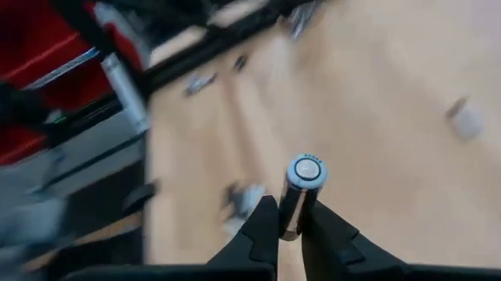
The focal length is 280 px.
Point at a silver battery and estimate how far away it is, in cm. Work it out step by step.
Location: (307, 172)
Edges: (279, 232), (315, 156)
Span in the image = √((315 − 279)² + (232 − 156)²) = 84 px
Physical span ≈ 2.3 cm
Depth = focal length × physical span / span in the image = 280 × 2.3 / 84 = 7.7 cm
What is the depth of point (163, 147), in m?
0.49
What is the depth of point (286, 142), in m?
0.39
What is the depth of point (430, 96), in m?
0.34
